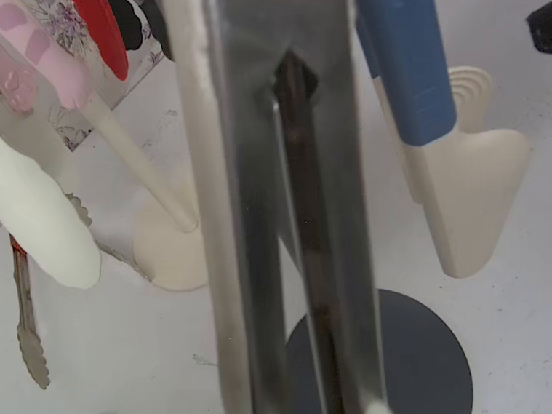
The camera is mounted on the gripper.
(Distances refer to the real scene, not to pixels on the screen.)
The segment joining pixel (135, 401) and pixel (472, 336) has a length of 0.286 m.
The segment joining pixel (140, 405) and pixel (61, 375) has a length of 0.103 m.
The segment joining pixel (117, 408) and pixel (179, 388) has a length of 0.065 m.
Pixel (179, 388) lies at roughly 0.427 m from the camera.
